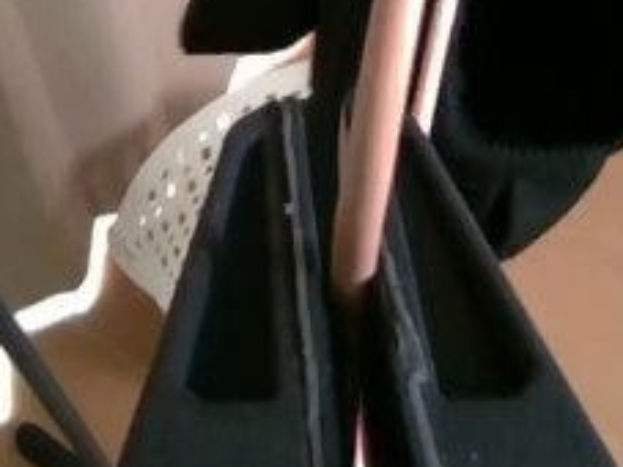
point (x=12, y=94)/point (x=69, y=114) closer to camera - point (x=12, y=94)
sensor-to-point (x=80, y=245) distance - 1.29 m
line length point (x=94, y=155) to point (x=596, y=363) - 0.78 m
real distance point (x=12, y=94) to point (x=69, y=114) - 0.19 m
depth to point (x=133, y=157) - 1.34 m
